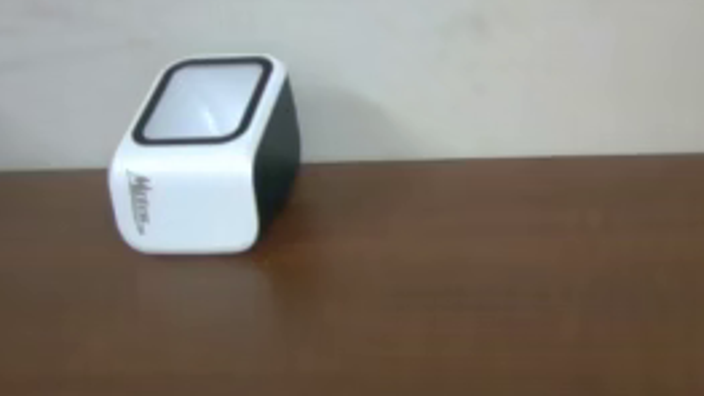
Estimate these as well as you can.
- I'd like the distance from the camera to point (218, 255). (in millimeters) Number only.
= 558
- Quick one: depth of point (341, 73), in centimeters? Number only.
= 64.1
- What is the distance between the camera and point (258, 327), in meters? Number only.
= 0.476
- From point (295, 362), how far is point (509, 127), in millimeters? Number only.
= 265
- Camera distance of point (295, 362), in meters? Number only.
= 0.441
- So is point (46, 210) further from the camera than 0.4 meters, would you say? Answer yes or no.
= Yes.
